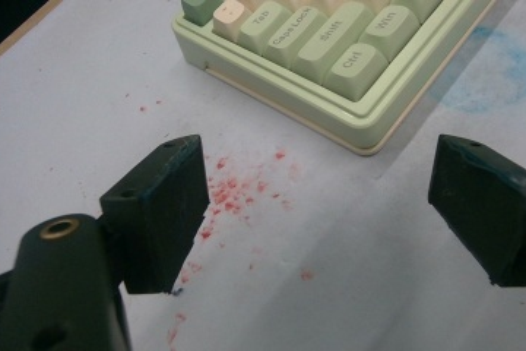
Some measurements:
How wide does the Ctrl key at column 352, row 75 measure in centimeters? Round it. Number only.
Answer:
2
